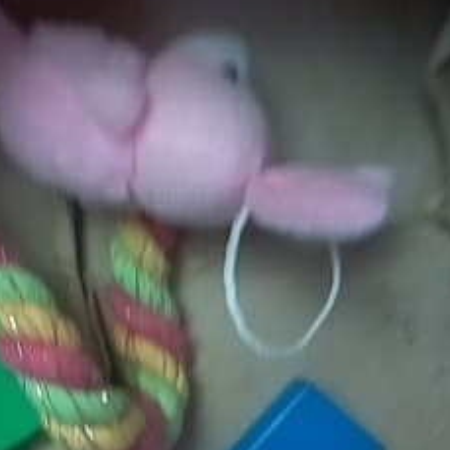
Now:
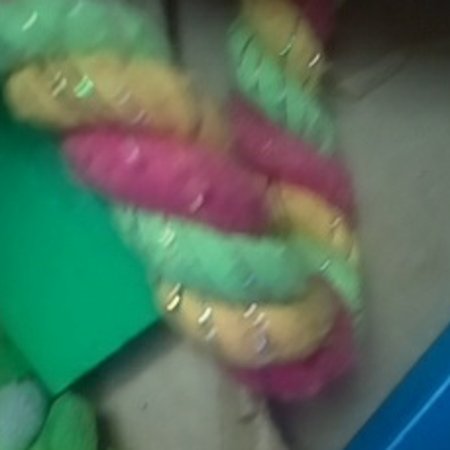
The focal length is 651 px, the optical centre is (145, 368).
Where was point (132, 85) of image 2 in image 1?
[21, 321]
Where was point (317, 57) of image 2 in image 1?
[160, 261]
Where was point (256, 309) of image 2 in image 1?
[87, 429]
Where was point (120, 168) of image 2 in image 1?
[16, 358]
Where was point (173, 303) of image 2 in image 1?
[46, 424]
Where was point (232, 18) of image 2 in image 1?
[112, 233]
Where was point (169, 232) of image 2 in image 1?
[40, 390]
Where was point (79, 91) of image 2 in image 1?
out of view
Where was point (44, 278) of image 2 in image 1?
out of view
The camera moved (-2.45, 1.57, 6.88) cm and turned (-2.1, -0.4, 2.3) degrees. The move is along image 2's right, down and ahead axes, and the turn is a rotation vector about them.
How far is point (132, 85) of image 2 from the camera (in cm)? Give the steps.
Match in image 1: (21, 321)
Lens distortion: small
With the camera's turn undone = (21, 321) rotated by (2.1, 0.4, -2.3) degrees = (23, 302)
Parallax in y = 302 - 85 = 217 px
Pixels from centre = 302 - 368 = -66 px
Depth = (focal length * move down - pixels from centre * move ahead) / parallax = (651 * 1.57 - (-66) * 6.88) / 217 = (1022.07 - (-454.08)) / 217 = 1476.15 / 217 = 6.8 cm
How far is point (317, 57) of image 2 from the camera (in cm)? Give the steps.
Match in image 1: (160, 261)
Lens distortion: too large to triangulate
Depth by eye ~ 10.6 cm
